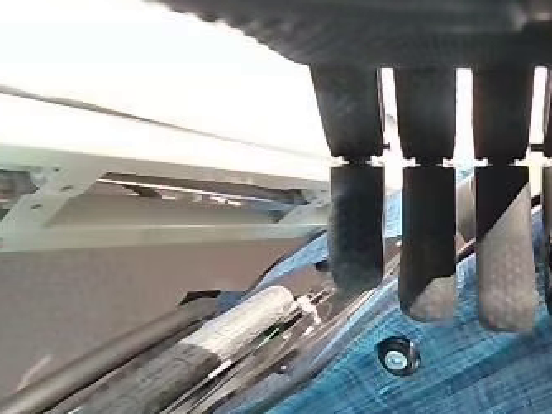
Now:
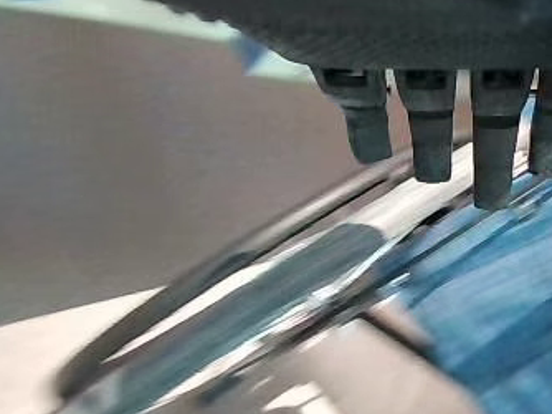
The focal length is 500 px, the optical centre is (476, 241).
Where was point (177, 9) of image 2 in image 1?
on the gripper
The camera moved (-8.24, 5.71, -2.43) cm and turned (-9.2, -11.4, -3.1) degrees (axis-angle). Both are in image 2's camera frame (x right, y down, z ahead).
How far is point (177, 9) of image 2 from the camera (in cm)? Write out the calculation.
Match in image 1: it moves with the camera, so can't triangulate
Depth ≈ 5.6 cm
